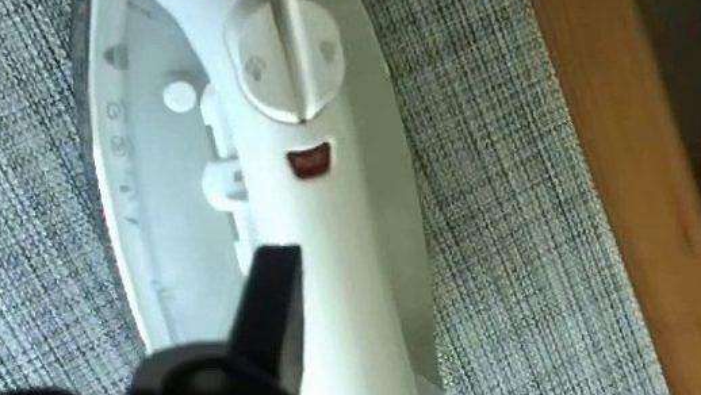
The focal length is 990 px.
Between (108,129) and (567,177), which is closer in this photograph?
(108,129)

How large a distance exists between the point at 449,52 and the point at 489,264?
90mm

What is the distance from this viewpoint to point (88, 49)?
322 mm

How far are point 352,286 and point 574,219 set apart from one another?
0.592ft

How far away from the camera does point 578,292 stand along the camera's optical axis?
0.425 metres

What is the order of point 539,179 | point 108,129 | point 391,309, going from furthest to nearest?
point 539,179, point 108,129, point 391,309

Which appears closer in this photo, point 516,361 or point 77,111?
point 77,111

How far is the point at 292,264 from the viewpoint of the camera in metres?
0.149

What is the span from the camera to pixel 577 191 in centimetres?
41.3

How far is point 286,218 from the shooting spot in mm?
255

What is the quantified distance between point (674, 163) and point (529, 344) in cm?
10.0

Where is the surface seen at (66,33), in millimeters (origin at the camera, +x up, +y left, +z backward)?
(57, 98, -347)

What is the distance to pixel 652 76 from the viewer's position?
413 millimetres

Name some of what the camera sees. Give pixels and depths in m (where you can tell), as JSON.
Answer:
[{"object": "small red window", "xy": [310, 163]}, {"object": "round dial", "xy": [284, 50], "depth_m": 0.243}]

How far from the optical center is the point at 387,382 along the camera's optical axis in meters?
0.272

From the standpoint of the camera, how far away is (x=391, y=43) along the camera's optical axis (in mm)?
380

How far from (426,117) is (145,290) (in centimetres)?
12.9

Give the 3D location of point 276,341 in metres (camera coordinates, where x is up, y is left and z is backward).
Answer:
(-0.018, 0.009, -0.128)
